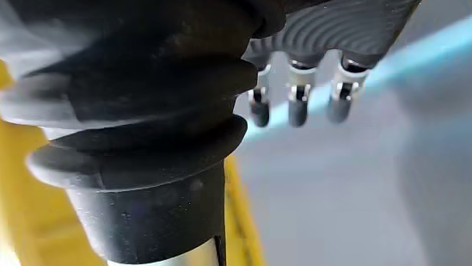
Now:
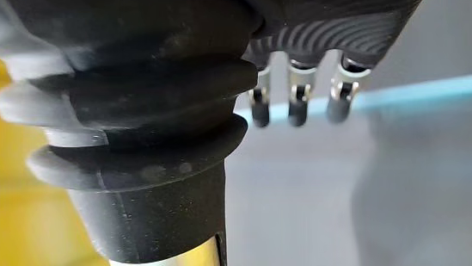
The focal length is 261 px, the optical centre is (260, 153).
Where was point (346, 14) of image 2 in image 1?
on the gripper
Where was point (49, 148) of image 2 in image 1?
on the gripper
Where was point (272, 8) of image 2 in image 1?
on the gripper
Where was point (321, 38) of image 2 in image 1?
on the gripper
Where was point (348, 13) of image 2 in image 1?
on the gripper
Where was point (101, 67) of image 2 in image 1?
on the gripper
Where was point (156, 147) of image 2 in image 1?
on the gripper
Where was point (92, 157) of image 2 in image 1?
on the gripper
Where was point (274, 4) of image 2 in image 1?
on the gripper
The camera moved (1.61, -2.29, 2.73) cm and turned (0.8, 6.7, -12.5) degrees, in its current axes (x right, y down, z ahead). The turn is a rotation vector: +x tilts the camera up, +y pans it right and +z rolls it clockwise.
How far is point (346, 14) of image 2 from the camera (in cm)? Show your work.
Same point in image 1: it moves with the camera, so can't triangulate
Depth by eye ≈ 8.1 cm
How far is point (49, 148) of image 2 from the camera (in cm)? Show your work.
Same point in image 1: it moves with the camera, so can't triangulate
Depth by eye ≈ 5.9 cm
